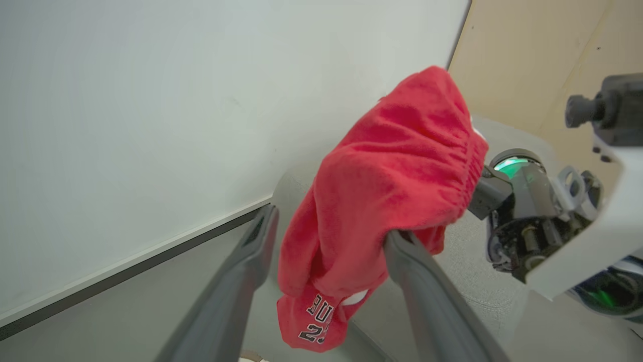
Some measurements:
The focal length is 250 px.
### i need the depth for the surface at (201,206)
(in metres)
about 0.723 metres

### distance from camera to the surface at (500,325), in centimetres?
about 36.6 centimetres

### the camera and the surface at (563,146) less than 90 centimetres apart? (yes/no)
no

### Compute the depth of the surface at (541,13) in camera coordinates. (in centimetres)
about 108.7 centimetres

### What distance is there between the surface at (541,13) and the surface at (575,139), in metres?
about 0.626 metres

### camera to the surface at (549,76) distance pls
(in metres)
about 1.151 metres

